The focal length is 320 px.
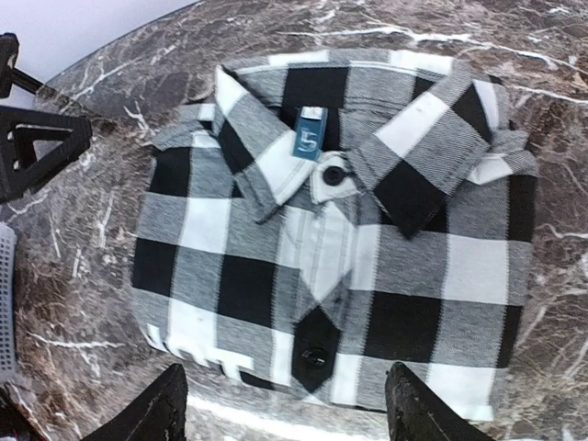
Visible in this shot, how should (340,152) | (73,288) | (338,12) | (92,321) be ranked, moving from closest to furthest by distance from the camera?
(340,152) → (338,12) → (92,321) → (73,288)

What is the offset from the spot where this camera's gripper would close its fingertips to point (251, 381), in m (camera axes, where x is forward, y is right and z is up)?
(0.081, -0.021, -0.046)

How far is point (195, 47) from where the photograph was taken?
0.343m

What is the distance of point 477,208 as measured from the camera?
0.480 ft

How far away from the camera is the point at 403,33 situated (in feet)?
0.800

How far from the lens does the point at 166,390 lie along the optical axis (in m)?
0.083

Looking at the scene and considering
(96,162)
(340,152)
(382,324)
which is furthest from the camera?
(96,162)

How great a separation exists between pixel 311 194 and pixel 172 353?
14.6 centimetres

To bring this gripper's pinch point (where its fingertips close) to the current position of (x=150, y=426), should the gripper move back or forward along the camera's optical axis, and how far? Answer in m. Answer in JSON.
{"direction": "back", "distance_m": 0.023}

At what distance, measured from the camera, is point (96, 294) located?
320 mm

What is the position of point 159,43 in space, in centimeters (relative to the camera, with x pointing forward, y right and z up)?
(37.9, -18.2, 25.5)

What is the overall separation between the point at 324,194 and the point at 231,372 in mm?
121

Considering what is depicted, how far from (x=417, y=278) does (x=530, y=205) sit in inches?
3.00

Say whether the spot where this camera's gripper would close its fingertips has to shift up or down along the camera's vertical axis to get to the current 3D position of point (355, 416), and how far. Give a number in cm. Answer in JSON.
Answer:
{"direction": "down", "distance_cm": 9.1}

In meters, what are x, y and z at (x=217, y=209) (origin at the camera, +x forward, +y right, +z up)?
(0.195, -0.043, 0.008)

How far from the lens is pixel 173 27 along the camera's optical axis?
14.85 inches

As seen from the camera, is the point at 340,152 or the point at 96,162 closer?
the point at 340,152

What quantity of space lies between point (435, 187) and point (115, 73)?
484 millimetres

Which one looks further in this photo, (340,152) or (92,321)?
(92,321)

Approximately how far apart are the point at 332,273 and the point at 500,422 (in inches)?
6.85

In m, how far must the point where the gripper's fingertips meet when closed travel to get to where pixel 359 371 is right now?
0.073

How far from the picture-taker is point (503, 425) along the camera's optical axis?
0.154 meters

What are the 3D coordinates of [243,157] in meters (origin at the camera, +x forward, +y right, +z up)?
(0.190, -0.026, 0.039)

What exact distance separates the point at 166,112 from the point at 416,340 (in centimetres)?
33.5

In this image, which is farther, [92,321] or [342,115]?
[92,321]

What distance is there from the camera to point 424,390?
74 millimetres

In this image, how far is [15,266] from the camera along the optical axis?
430mm
